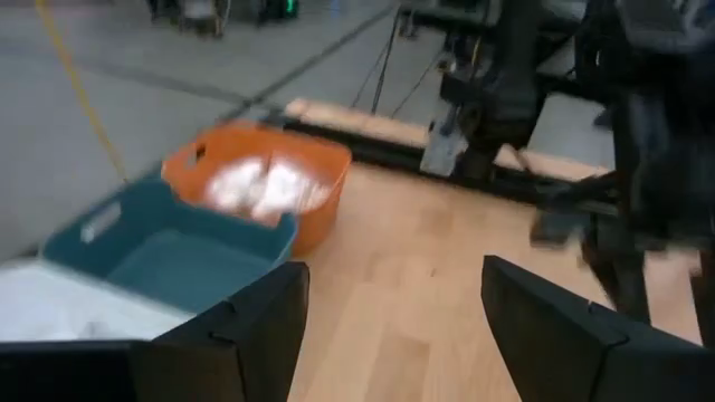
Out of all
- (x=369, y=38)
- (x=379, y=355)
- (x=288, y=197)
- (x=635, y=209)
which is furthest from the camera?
(x=369, y=38)

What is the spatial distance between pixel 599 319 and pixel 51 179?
2.335 metres

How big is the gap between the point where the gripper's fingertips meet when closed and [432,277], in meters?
0.327

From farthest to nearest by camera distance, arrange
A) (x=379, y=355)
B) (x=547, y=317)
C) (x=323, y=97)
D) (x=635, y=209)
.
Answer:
(x=323, y=97) > (x=379, y=355) > (x=635, y=209) > (x=547, y=317)

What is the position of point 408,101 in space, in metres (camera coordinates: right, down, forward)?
(0.375, -0.814, 2.840)

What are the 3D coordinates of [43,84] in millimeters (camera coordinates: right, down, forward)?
(-2277, -864, 2569)

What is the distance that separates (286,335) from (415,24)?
112.0 centimetres

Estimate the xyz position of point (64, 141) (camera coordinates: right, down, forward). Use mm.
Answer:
(-1697, -364, 2051)

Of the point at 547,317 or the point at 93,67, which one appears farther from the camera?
the point at 93,67

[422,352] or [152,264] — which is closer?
[422,352]

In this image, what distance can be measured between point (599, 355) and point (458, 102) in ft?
1.702

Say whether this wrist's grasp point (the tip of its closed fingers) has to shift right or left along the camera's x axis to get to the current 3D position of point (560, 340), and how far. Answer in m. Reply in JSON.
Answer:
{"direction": "right", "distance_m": 0.029}

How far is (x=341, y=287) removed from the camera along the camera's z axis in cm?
40.0

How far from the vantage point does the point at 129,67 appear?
2.947m

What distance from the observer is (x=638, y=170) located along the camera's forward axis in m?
0.259

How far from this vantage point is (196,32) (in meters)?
3.767

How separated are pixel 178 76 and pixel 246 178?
2.924 meters

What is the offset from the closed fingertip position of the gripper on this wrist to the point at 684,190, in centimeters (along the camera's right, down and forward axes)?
(19.9, -2.8, 12.1)

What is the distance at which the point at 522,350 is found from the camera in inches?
3.28

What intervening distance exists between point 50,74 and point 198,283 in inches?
132.02

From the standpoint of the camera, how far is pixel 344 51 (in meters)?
3.645

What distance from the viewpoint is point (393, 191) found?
54.6 centimetres

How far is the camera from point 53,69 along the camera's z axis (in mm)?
2781

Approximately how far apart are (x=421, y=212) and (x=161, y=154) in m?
1.958

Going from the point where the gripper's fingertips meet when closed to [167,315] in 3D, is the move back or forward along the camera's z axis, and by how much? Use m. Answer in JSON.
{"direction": "forward", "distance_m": 0.157}

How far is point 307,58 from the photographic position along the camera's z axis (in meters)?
3.408
